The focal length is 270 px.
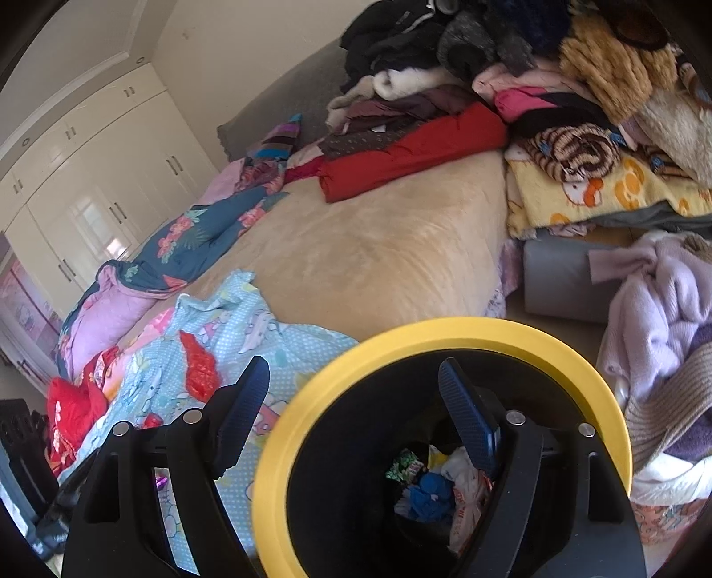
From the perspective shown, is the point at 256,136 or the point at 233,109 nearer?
the point at 256,136

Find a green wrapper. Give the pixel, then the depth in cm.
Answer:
[403,467], 32.6 cm

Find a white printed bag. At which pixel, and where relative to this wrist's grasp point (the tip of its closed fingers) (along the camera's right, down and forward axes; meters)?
[465, 483], offset (0.134, 0.195, 0.121)

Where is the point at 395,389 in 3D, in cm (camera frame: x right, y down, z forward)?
(3.9, 9.2, 24.5)

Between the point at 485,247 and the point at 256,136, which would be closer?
the point at 485,247

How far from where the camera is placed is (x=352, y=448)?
0.828 feet

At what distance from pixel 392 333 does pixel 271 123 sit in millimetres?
1817

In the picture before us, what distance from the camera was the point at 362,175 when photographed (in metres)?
0.633

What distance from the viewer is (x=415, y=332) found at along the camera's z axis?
0.226 meters

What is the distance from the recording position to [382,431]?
0.282m

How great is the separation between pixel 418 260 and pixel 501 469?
34.4cm

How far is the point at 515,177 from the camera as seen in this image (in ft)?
1.658

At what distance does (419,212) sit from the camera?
448 millimetres

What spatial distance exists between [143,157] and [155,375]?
9.407 feet

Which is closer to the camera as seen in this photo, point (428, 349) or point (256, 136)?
point (428, 349)

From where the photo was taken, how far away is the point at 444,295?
379 millimetres

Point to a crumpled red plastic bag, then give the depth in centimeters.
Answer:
[200,360], 31.8 centimeters

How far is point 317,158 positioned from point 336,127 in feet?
1.570

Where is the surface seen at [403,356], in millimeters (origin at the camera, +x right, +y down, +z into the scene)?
(43, 56, 229)

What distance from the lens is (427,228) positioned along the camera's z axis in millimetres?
417

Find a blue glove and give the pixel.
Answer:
(427, 489)

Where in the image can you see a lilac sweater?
(659, 311)
